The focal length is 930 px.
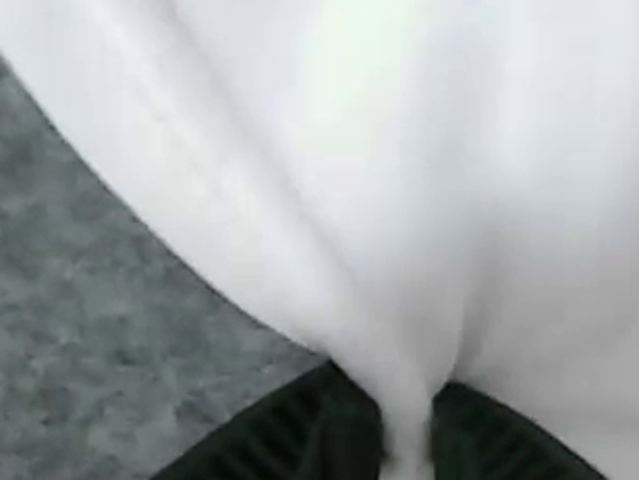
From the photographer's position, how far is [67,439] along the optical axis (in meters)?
0.12

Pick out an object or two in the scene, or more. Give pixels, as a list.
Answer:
- white shirt (598,34)

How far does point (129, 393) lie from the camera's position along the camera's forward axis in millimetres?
118

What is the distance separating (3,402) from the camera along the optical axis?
122mm

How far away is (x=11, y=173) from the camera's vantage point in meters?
0.10

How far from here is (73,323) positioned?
0.11 meters

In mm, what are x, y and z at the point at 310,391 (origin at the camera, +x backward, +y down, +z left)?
(-119, 19, 1)

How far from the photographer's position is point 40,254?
0.11m

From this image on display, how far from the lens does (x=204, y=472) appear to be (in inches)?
4.16

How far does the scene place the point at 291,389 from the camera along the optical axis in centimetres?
11.9

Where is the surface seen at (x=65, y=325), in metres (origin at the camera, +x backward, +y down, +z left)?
(-0.114, 0.010, 0.029)

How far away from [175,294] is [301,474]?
25 millimetres
